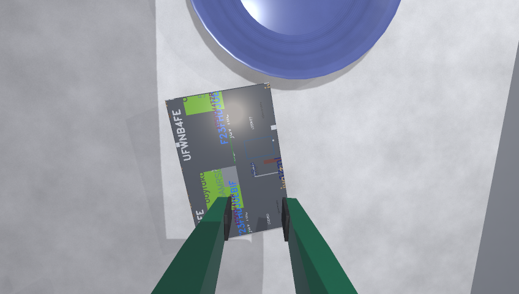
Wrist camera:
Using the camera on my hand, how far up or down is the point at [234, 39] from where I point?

10.8cm up

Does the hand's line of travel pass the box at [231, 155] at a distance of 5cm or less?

yes

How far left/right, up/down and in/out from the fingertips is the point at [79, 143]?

18.2cm left; 0.9cm up; 11.5cm forward

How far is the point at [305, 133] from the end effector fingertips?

15.0cm

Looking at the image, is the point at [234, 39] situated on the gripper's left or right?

left

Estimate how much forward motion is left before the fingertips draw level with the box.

9.9cm

